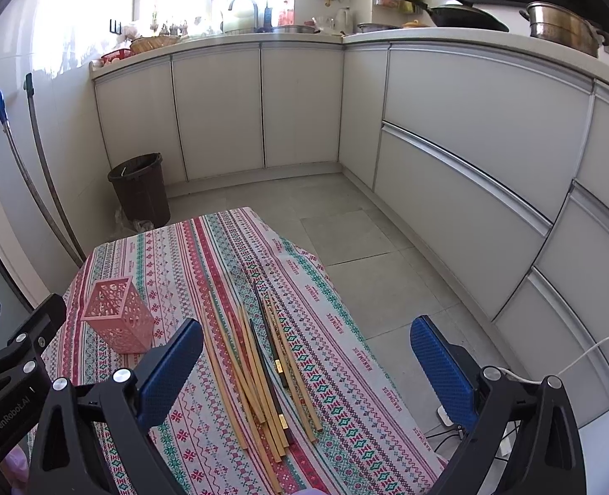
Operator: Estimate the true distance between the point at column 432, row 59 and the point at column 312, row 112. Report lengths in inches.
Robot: 28.1 inches
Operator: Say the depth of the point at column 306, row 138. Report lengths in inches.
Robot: 48.7 inches
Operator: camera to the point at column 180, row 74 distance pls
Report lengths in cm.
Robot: 84.8 centimetres
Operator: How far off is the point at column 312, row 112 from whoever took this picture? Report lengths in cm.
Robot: 115.3 centimetres
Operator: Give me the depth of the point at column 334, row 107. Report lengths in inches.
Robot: 45.8 inches
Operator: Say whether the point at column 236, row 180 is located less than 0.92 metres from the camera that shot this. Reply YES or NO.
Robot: NO
